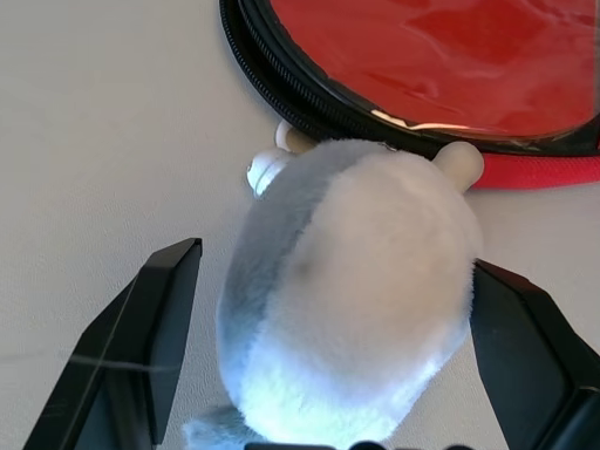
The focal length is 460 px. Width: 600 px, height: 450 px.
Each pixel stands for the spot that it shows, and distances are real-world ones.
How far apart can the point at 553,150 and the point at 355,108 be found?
0.081 metres

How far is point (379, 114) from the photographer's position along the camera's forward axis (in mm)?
183

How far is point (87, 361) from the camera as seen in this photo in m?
0.077

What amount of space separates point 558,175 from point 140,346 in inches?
6.89

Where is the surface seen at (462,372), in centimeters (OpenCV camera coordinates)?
(6.0, 5.5, 17.0)

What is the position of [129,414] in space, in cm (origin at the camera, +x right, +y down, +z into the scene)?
(-3.1, 3.4, 8.2)

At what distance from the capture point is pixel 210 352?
0.168 metres

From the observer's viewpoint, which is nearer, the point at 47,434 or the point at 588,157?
the point at 47,434

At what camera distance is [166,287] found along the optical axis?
97mm

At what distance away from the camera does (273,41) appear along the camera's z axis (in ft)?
0.629

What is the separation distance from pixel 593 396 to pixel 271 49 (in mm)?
166

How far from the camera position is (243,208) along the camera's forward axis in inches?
7.31

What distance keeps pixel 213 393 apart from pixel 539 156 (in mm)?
154

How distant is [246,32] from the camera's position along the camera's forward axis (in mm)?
204

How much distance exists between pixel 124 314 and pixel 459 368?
5.10 inches

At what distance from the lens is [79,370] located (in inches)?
2.95

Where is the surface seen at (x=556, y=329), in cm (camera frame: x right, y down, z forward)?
(4.9, 2.0, 8.7)

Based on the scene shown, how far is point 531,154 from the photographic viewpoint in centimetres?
18.4

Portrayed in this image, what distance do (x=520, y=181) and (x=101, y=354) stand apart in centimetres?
17.0
